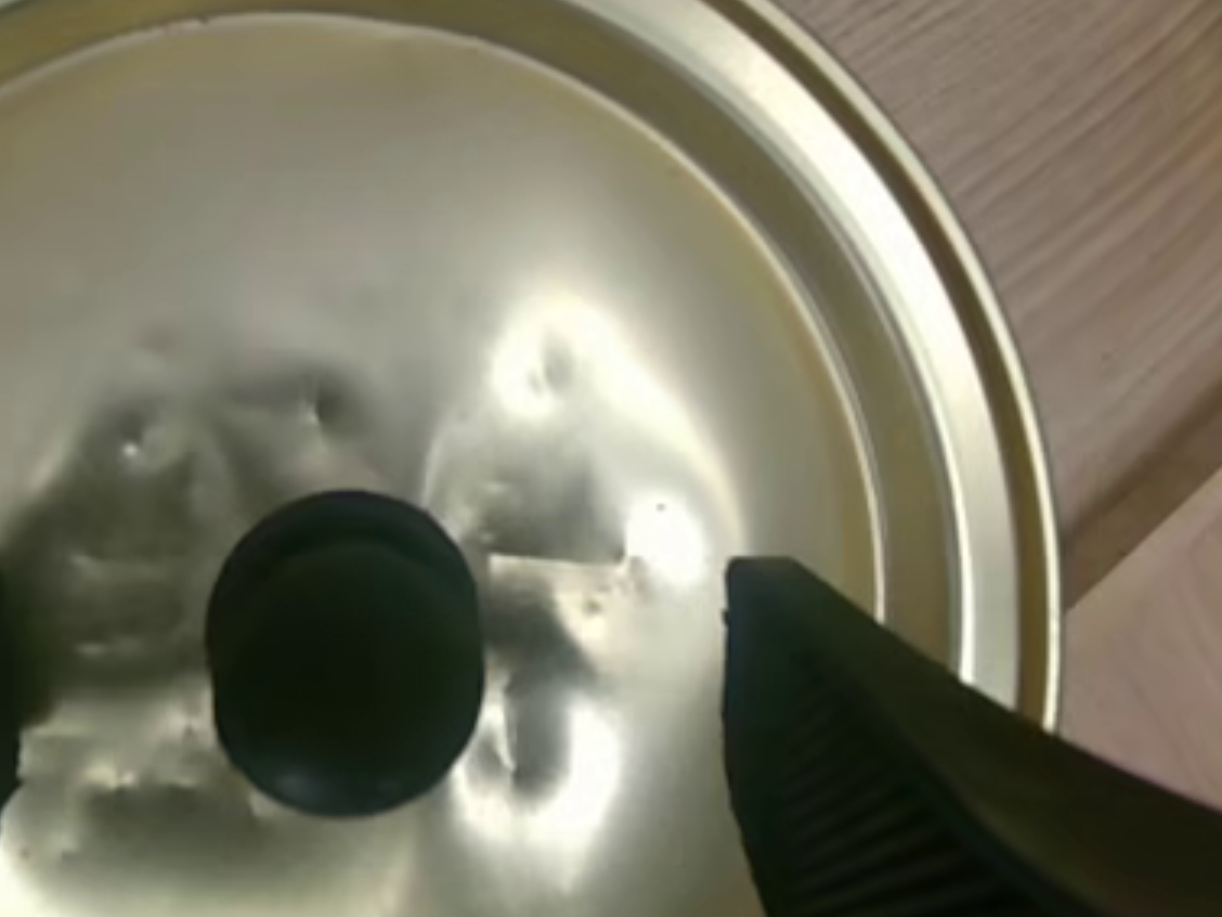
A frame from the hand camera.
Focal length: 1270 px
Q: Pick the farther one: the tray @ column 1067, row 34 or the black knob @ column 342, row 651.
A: The tray.
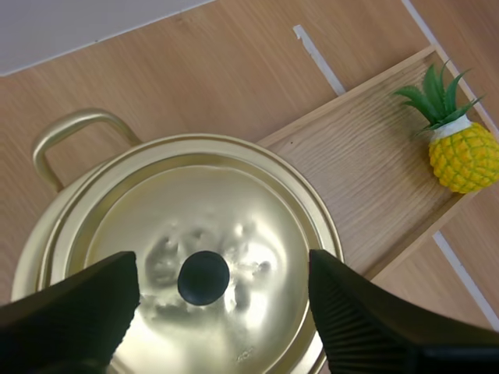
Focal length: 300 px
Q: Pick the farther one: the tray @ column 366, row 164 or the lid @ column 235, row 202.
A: The tray.
